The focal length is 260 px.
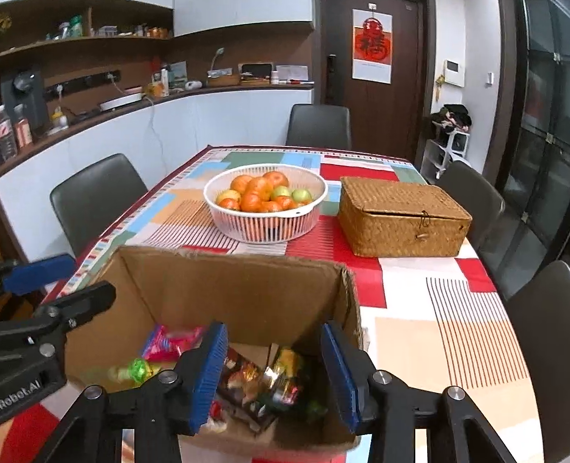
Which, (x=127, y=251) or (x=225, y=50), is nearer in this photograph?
(x=127, y=251)

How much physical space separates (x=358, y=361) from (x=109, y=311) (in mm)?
244

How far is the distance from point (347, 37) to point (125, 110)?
179.1 cm

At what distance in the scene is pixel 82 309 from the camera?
0.333 ft

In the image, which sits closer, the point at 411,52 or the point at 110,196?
the point at 110,196

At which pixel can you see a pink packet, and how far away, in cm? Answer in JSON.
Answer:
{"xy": [170, 340], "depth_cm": 27.3}

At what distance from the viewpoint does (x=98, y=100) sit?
1239 millimetres

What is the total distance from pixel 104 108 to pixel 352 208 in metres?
1.38

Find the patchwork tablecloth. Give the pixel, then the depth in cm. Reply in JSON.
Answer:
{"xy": [462, 326], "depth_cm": 32.3}

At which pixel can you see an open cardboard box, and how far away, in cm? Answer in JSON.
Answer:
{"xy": [227, 287], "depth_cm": 24.3}

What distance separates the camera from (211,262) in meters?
0.23

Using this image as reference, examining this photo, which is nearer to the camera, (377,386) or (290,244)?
(377,386)

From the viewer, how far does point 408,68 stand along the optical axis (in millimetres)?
1762

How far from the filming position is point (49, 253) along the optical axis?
0.73 m

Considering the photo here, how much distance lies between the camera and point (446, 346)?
297 millimetres

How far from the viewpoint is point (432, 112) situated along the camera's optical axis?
1.77 m

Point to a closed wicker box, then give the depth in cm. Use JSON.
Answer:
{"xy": [402, 218], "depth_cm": 41.8}

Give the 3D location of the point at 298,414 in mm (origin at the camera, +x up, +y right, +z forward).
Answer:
(-192, 16, 228)

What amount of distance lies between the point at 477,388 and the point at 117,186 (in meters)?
1.09

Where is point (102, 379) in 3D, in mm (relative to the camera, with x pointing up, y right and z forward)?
(-142, -180, 180)

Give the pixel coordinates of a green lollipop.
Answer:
[137,370]

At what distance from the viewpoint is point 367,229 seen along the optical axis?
0.43 metres
